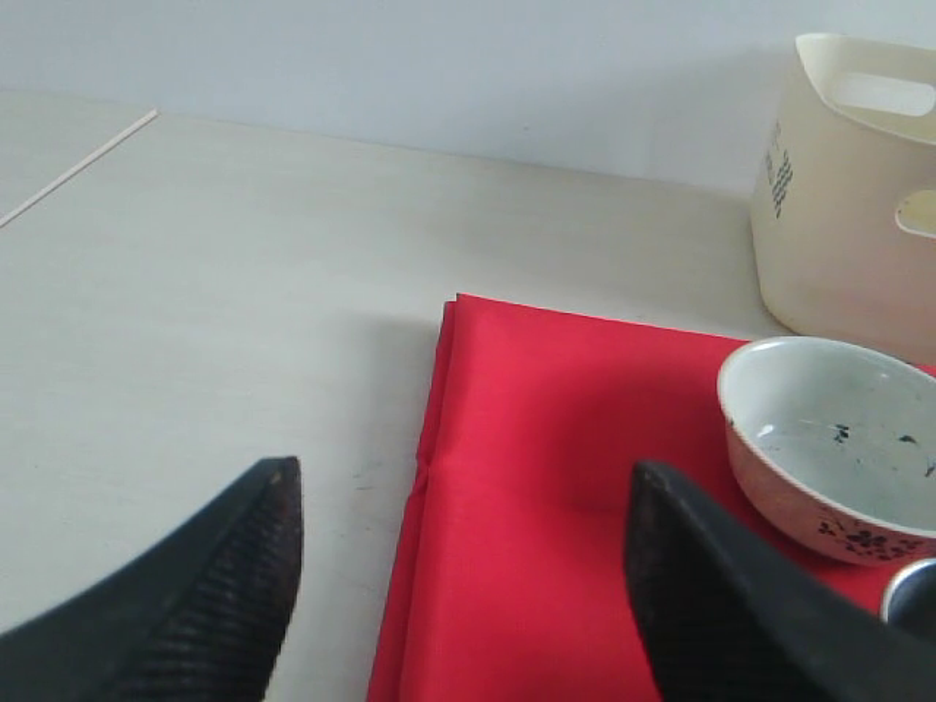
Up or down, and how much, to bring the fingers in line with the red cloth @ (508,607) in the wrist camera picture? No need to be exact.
Should be 135mm down.
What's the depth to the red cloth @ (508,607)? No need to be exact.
That's 285mm.
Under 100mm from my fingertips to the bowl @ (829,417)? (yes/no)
No
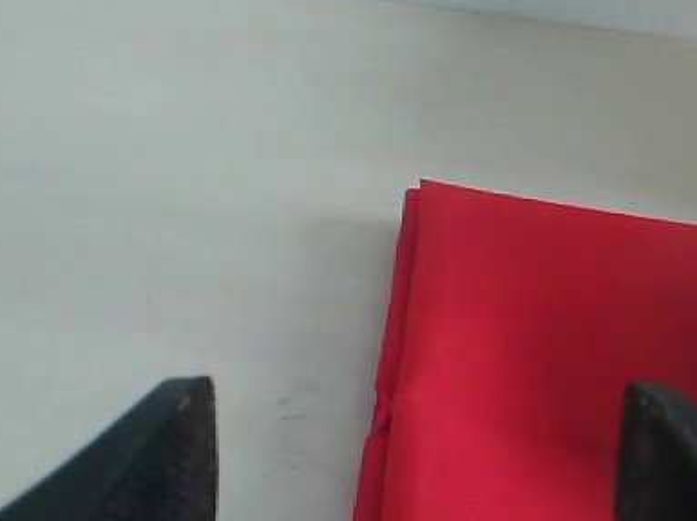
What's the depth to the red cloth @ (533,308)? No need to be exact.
That's 376mm.
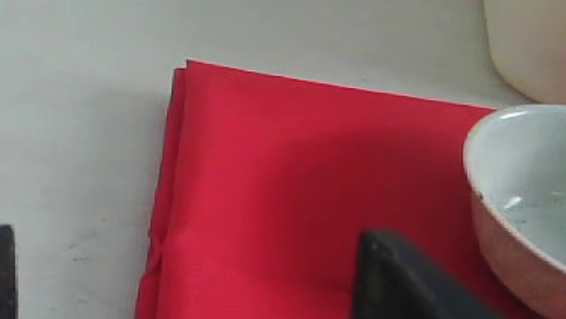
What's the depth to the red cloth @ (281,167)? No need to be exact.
That's 376mm.
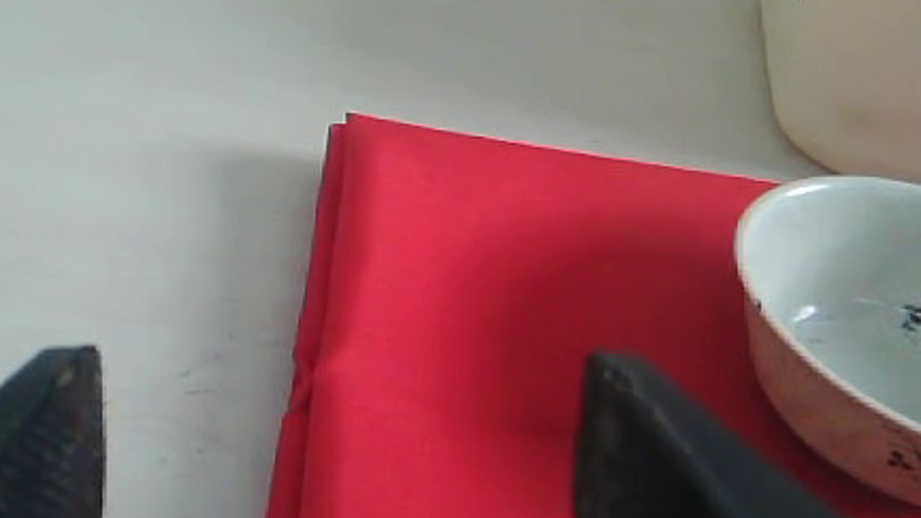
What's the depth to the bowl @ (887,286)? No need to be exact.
That's 366mm.
